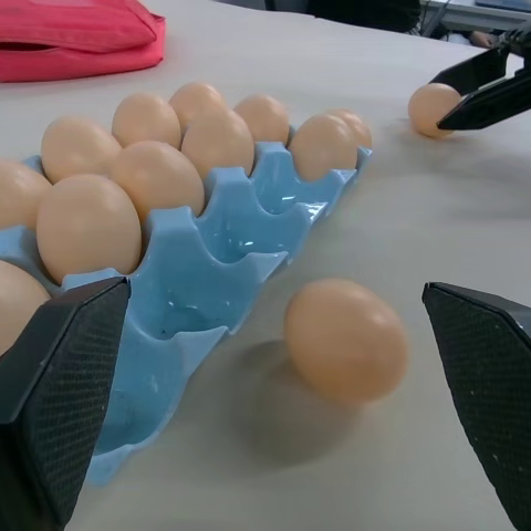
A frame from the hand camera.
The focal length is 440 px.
Measure the width of the egg located at (344, 336) from the image. Tell me briefly.
=> My estimate is 44 mm.
what is distance of the egg located at (344, 336) to the camera
Tell me briefly.
=> I'd say 136 mm.
